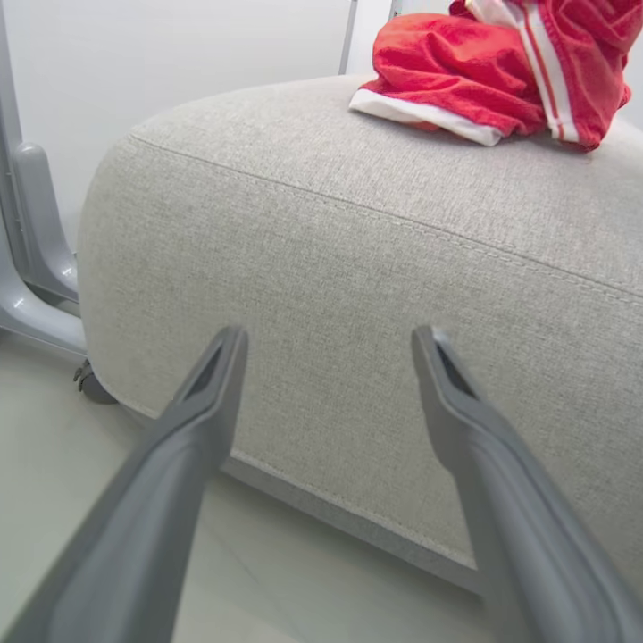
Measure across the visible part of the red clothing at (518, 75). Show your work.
True span ≈ 17.1 cm
Edges: (376, 75), (623, 75)
Span in the image = 623 - 376 = 247 px
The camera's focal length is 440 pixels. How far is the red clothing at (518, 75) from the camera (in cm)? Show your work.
Distance = focal length * true span / span in the image = 440 * 17.1 / 247 = 30.5 cm
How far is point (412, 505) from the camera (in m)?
0.29
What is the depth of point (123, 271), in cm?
30.0
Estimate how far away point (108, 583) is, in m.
0.06
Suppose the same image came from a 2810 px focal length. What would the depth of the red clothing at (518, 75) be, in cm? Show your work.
Distance = focal length * true span / span in the image = 2810 * 17.1 / 247 = 194.5 cm
